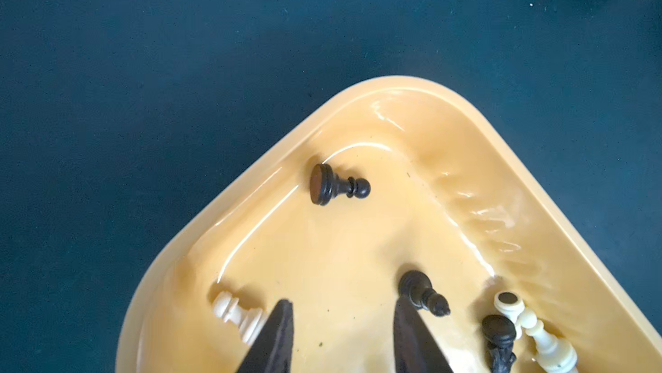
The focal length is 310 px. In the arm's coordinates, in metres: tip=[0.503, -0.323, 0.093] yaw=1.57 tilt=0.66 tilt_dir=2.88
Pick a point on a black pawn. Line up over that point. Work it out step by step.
Black pawn: pixel (338, 187)
Where the gripper would land: (317, 273)
Gap right in the image ≈ 0.010 m
Gap up in the image ≈ 0.042 m
Image right, in the arm's axes = (cos(yaw), sin(yaw)) = (cos(1.57), sin(1.57)) = (0.001, 1.000)
Image up, in the arm's axes = (-sin(yaw), cos(yaw)) = (-1.000, 0.001)
Move = gap right × image right + gap up × image up = 0.010 × (0.001, 1.000) + 0.042 × (-1.000, 0.001) = (-0.042, 0.010) m
Target = tip + move = (0.503, -0.323) + (-0.042, 0.010) = (0.461, -0.313) m
Length of the move = √((-0.042)² + 0.010²) = 0.043 m
Lined up before moving (within 0.02 m)? 0.043 ≥ 0.02, so no
